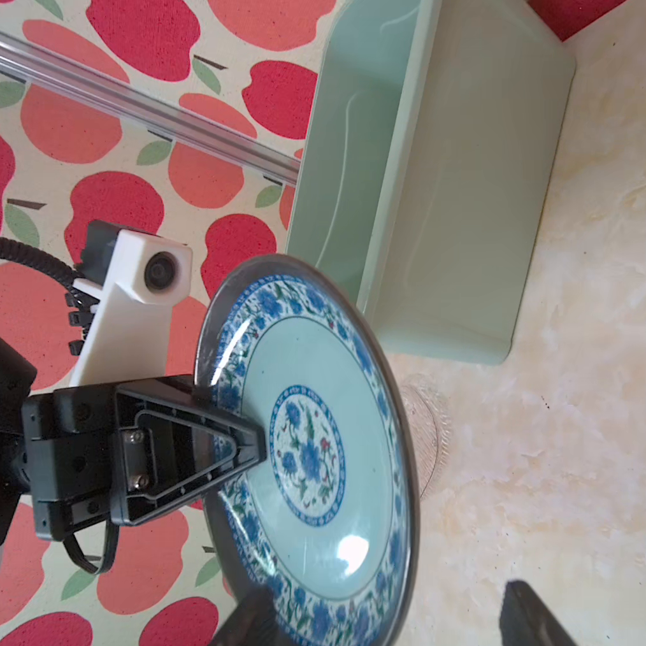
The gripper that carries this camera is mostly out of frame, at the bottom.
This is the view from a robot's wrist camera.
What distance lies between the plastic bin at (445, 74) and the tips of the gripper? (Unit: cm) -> 36.2 cm
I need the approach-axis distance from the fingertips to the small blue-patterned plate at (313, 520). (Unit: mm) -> 68 mm
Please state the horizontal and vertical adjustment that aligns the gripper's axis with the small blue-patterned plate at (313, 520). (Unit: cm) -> left by 2.8 cm, down by 4.7 cm
